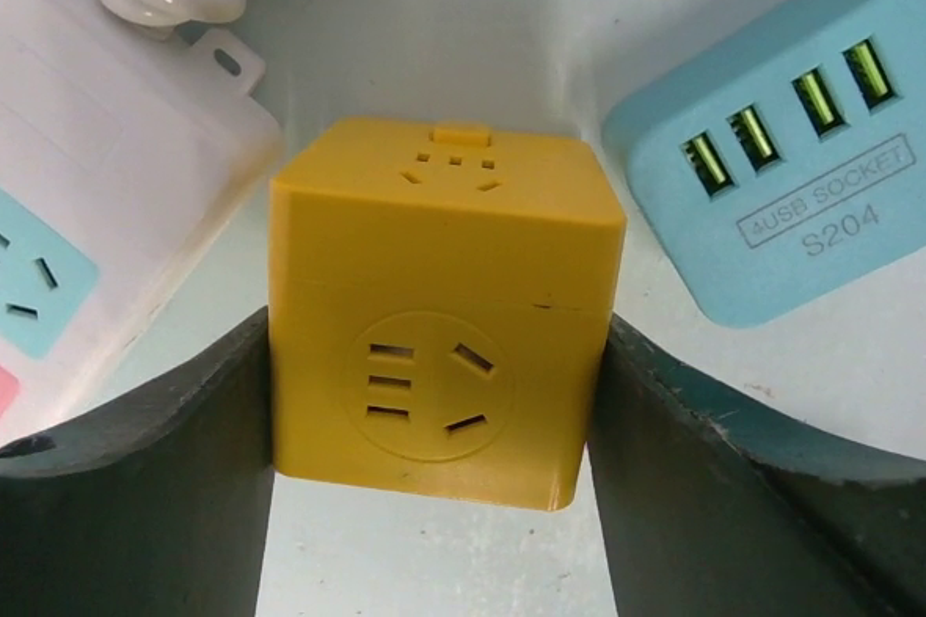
**Question:** If the yellow cube plug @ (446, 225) is dragged toward the white power strip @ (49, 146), which side of the yellow cube plug leads, left or right?
**Answer:** Left

**Question:** If a sideways scanning beam hits the white power strip after the yellow cube plug, is it travelling toward the left or right?
**Answer:** Left

